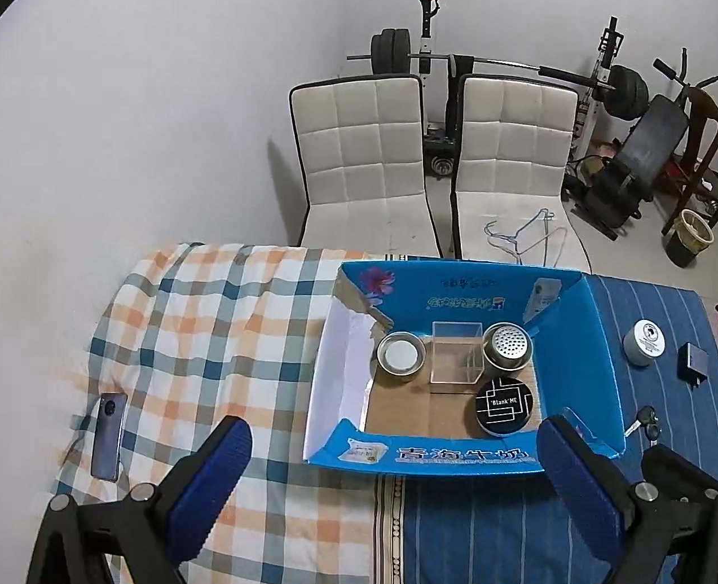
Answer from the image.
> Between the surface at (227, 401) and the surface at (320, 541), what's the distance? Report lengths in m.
approximately 0.228 m
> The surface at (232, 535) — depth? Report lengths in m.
approximately 0.338 m
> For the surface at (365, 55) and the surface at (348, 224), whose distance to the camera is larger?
the surface at (365, 55)
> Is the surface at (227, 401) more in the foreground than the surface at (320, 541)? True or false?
false
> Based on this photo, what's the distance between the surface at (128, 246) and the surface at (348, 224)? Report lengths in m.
approximately 0.659 m
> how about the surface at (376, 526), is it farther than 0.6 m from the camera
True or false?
false
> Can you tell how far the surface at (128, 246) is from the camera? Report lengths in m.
approximately 0.563 m
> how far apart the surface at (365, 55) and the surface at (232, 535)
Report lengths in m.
approximately 1.937 m
